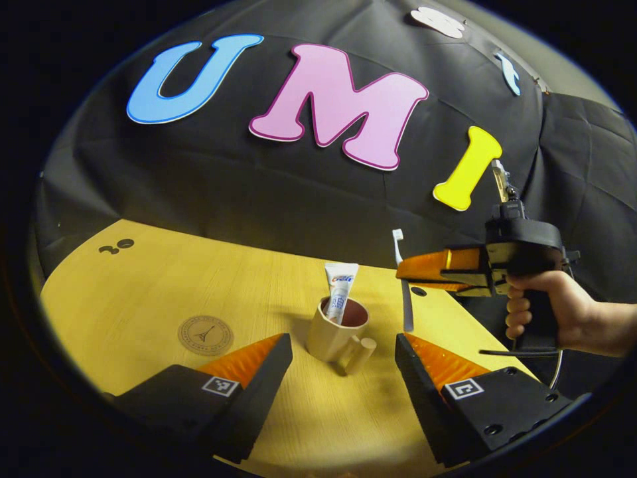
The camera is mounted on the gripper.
1. Please give distance of the spot at (460, 271) from the round coaster near (206, 334). Use a full sentence.
As the crow flies, the spot at (460, 271) to the round coaster near (206, 334) is 36.5 cm.
2. Locate the beige cup and estimate the distance from the camera (cm).
(329, 338), 25.6 cm
3. Find the white toothpaste tube. Give the pixel, then the depth in cm.
(339, 290), 27.2 cm
4. If you measured from the camera, would the spot at (455, 348) or the spot at (485, 124) be closer? Use a full sentence.
The spot at (455, 348) and the spot at (485, 124) differ in depth, and the closer of them is the spot at (455, 348).
5. How far are the spot at (406, 196) and the spot at (194, 269) from each other? Use a full sentence.
In the real scene, the spot at (406, 196) and the spot at (194, 269) are separated by 56.1 cm, point to point.
